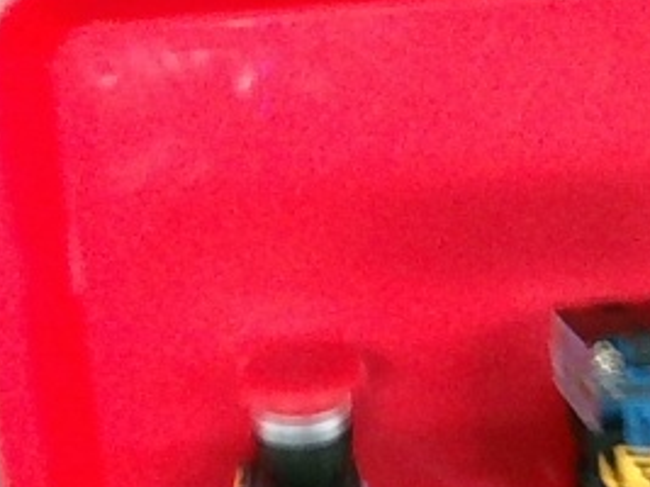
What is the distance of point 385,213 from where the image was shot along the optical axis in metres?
0.28

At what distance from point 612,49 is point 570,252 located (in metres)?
0.06

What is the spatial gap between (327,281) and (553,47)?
9.1 cm

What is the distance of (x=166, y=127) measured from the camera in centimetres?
27.4

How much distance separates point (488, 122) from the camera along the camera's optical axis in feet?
0.91

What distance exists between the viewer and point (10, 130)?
0.834 feet

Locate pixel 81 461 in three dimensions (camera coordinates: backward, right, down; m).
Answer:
(-0.288, -0.077, 0.069)

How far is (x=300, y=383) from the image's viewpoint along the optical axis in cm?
28.2

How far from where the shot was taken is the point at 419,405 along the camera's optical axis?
0.970 ft

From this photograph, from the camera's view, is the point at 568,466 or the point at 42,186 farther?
the point at 568,466

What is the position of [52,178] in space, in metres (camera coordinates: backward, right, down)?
(-0.272, -0.080, -0.019)

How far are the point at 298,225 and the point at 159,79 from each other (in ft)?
0.19

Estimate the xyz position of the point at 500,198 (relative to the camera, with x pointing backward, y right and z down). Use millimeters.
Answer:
(-283, 50, -12)

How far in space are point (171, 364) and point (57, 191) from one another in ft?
0.21

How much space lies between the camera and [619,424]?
258 millimetres

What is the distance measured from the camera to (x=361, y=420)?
0.971 feet

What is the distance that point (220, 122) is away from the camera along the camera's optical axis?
27.4cm

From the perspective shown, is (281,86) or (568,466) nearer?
(281,86)

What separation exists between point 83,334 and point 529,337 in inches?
5.35

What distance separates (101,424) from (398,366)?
0.313ft
